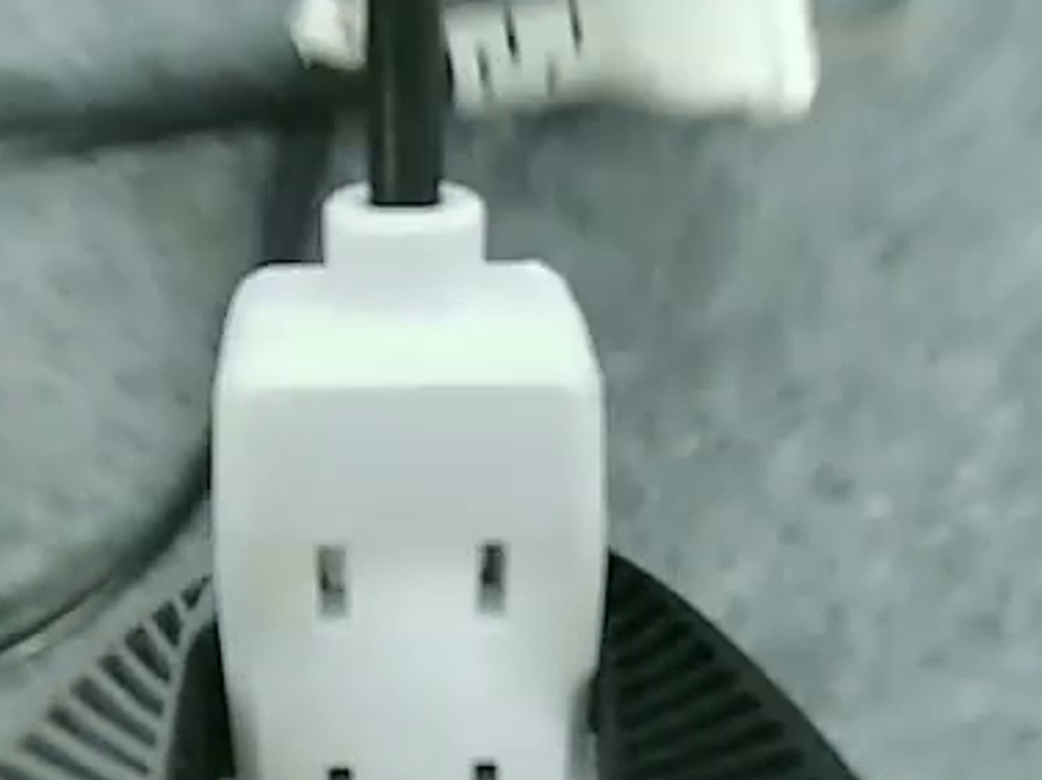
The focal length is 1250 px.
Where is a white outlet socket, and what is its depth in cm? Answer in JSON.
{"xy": [413, 449], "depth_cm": 9.6}
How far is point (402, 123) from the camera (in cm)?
9.9
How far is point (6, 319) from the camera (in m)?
0.141
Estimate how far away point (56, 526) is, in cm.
14.5
